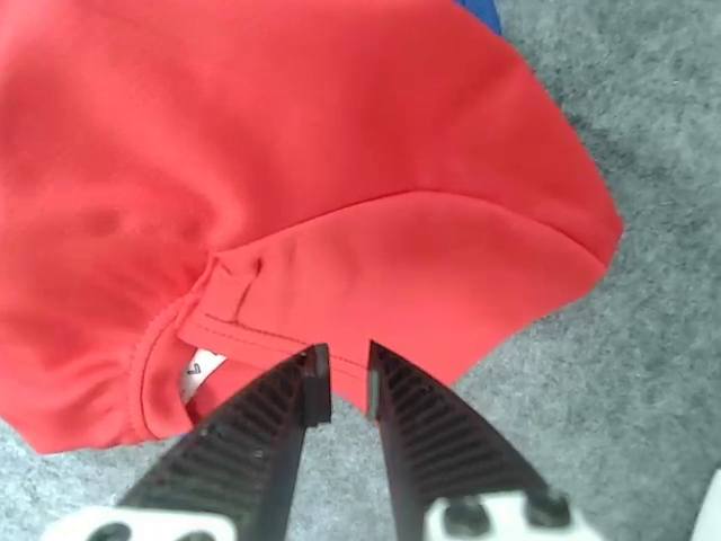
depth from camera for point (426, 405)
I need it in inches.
Approximately 4.0 in
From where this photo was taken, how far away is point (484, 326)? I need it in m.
Approximately 0.178 m
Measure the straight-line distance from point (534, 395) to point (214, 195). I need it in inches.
Approximately 5.8 in
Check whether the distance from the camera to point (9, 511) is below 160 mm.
No
